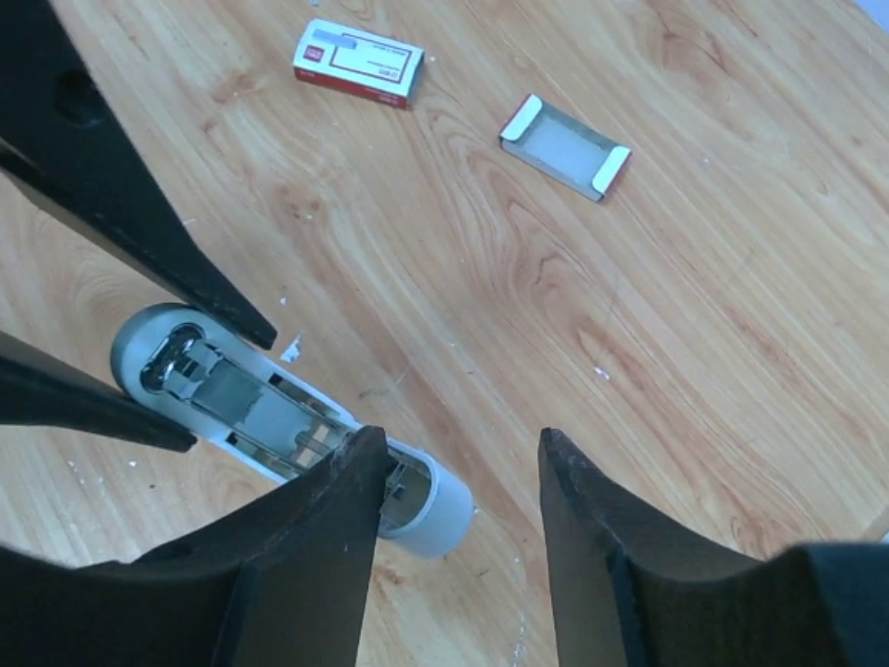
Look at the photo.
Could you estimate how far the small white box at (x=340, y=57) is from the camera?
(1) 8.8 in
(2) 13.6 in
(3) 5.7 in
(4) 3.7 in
(2)
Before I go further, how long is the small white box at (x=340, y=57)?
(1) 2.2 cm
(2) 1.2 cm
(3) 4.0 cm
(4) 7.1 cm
(4)
